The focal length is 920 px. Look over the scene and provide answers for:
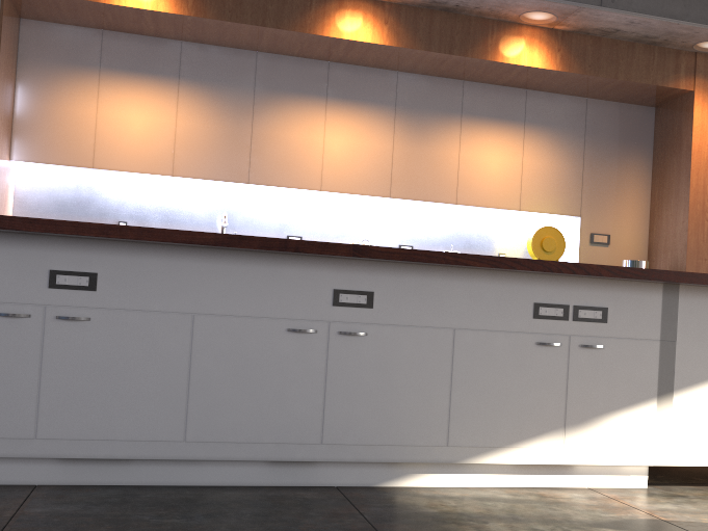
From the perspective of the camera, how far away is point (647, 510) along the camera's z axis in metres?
3.42

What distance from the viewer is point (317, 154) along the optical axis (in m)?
6.38

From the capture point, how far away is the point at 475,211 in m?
6.83

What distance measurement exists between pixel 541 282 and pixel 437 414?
0.71 m

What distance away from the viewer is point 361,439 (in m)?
3.66

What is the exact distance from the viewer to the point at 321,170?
21.0 feet

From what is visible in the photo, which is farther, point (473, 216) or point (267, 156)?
point (473, 216)

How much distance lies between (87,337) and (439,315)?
134cm

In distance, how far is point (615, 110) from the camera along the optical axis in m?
6.83

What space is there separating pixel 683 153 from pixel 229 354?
4182 millimetres

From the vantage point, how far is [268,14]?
5815 mm

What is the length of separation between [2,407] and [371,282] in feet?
4.64

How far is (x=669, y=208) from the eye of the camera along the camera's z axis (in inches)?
259

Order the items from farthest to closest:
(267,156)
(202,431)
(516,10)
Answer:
(267,156) → (516,10) → (202,431)

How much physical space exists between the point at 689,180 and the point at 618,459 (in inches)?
122

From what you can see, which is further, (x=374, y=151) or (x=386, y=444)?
(x=374, y=151)

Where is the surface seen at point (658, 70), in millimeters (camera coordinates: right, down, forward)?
(2128, -1373, 6316)

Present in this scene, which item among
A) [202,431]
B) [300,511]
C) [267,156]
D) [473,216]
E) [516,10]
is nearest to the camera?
[300,511]

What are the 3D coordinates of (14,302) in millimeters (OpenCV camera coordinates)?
(-1209, 137, 3446)

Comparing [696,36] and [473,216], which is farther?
[473,216]

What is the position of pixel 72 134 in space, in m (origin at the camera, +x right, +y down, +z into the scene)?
(-1.77, -0.82, 6.09)

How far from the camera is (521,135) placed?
6.67 meters

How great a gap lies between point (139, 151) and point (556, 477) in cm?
361
